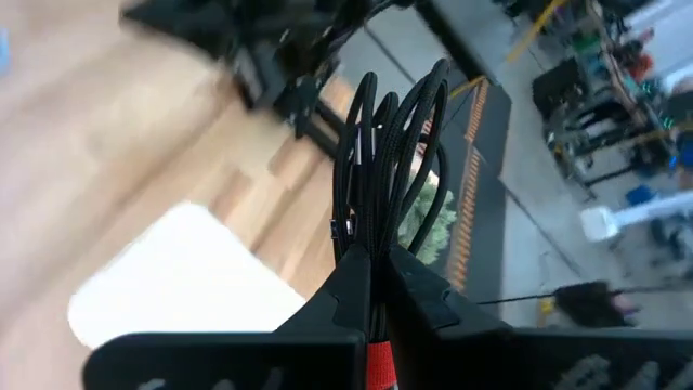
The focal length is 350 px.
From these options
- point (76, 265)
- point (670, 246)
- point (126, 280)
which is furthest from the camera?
point (670, 246)

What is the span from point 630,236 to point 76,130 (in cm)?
555.3

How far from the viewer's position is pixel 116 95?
0.411 m

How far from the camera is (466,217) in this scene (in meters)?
2.454

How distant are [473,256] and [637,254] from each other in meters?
3.391

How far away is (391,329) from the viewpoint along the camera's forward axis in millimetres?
92

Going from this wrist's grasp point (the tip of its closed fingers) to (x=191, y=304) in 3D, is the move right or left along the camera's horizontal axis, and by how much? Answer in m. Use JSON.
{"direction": "left", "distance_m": 0.147}

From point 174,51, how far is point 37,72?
16.0 cm

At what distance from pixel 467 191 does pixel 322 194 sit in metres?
2.250

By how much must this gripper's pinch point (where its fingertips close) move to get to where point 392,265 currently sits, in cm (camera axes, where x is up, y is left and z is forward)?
(0.1, -0.2, -2.0)

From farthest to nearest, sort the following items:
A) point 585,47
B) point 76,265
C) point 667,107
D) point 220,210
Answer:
point 585,47 → point 667,107 → point 220,210 → point 76,265

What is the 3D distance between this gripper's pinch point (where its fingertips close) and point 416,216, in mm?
398

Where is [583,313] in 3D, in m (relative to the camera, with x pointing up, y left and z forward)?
(-0.893, -1.860, 2.705)

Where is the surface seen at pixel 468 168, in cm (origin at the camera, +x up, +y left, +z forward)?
(22.5, -97.7, 273.2)

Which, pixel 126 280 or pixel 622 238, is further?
pixel 622 238

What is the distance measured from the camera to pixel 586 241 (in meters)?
3.891

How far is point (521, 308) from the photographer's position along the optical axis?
8.225 ft

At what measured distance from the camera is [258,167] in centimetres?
49.9

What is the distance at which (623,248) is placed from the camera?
437.2 cm

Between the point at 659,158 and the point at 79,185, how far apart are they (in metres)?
5.005

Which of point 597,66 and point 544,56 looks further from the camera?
point 544,56

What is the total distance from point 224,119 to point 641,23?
19.092ft

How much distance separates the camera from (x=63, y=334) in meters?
0.309

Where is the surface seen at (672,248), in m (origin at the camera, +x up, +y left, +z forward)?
(-0.590, -3.840, 4.073)

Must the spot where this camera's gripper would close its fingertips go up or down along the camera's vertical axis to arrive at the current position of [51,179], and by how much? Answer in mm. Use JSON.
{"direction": "up", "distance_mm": 36}

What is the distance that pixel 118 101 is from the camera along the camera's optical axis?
410 mm

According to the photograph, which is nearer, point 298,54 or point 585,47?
point 298,54
